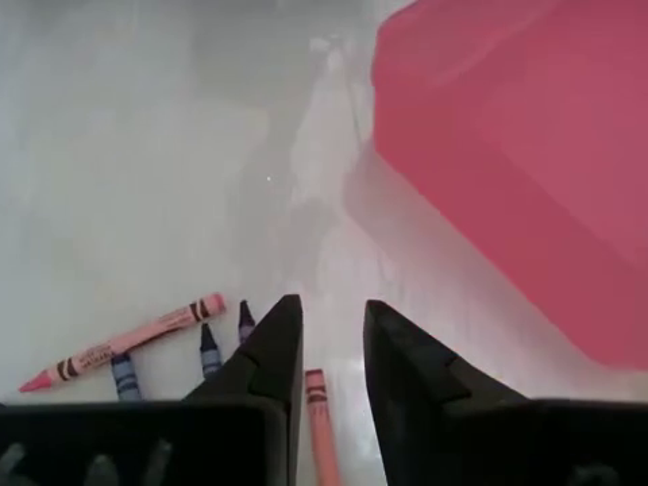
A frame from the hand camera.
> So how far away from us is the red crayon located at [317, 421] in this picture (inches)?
7.1
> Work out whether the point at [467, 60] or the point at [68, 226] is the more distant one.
point at [467, 60]
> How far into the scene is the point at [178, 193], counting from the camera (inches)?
8.9
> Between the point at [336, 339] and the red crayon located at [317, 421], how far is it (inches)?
1.5
